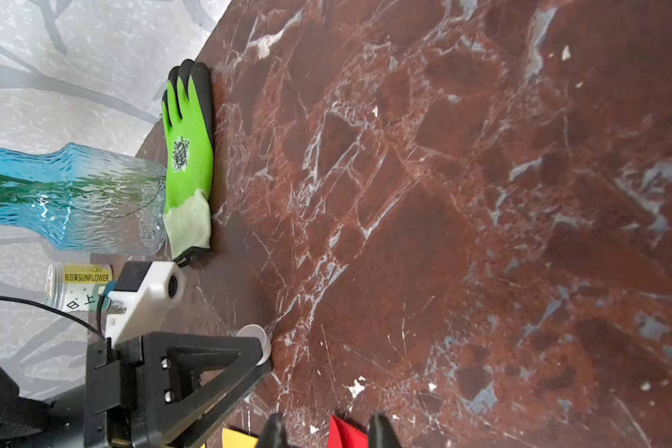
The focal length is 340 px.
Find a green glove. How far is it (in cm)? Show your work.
Location: (188, 102)
Edge pixels: (187, 60), (189, 260)
Size in the image = sqrt((189 - 187)^2 + (260 - 60)^2) = 200 px
Physical size ≈ 23.2 cm
Depth = focal length * physical size / size in the image = 340 * 23.2 / 200 = 39.4 cm
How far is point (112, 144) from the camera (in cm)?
61.0
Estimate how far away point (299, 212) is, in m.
0.27
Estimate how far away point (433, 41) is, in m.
0.20
